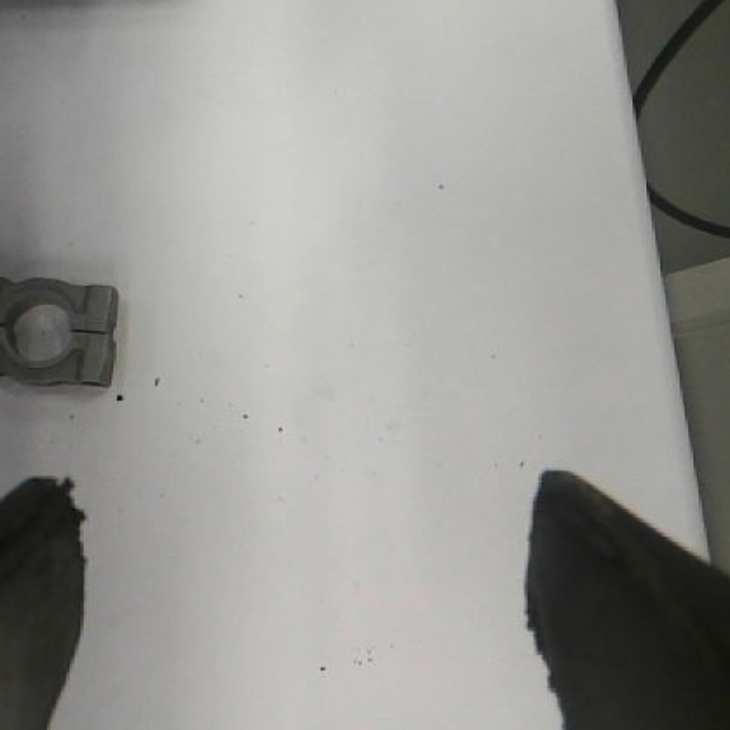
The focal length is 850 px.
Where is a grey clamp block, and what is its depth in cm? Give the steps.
Pixel: (42, 331)
Opposite edges: (39, 384), (46, 280)
Apparent size = sqrt((46 - 39)^2 + (384 - 280)^2) = 104 px
Real size ≈ 4.0 cm
Distance = focal length * real size / apparent size = 850 * 4.0 / 104 = 32.7 cm
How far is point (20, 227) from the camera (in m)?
0.341
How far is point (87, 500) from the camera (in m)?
0.313
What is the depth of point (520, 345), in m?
0.328
